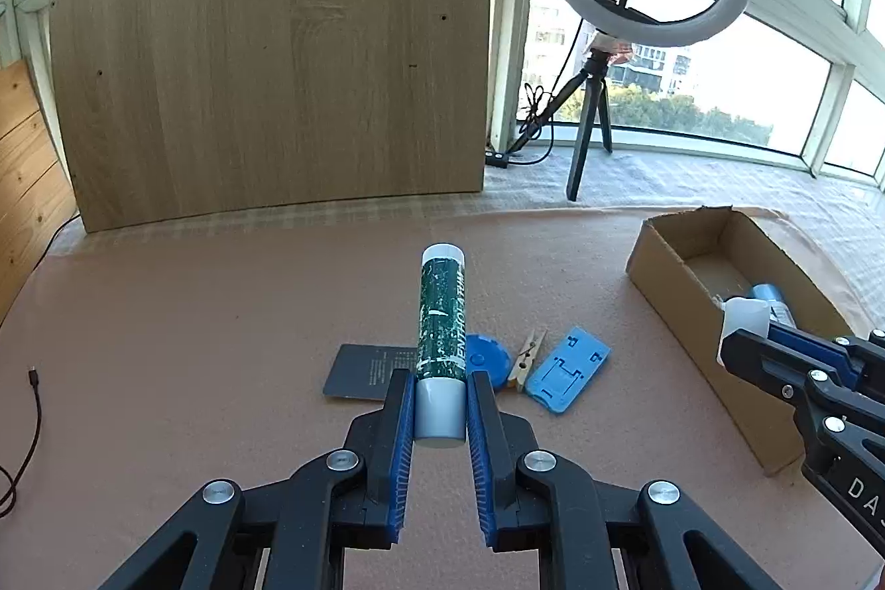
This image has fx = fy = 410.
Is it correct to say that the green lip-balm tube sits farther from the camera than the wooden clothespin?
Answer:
No.
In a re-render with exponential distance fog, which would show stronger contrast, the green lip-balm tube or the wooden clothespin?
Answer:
The green lip-balm tube.
